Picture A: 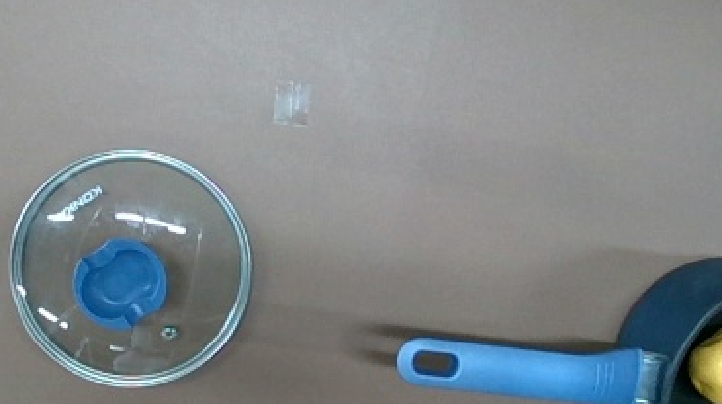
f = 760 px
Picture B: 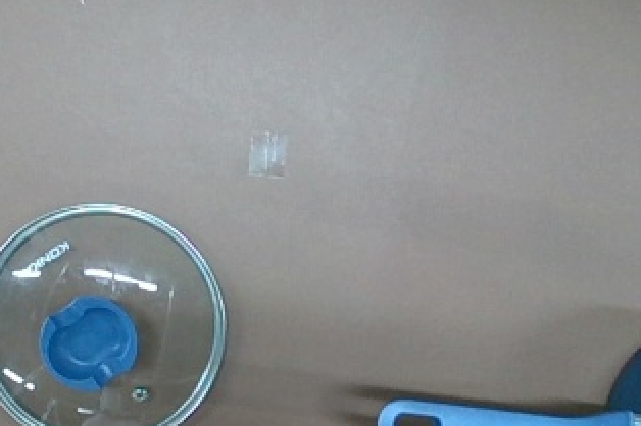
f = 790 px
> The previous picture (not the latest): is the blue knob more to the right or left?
left
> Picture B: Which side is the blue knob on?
left
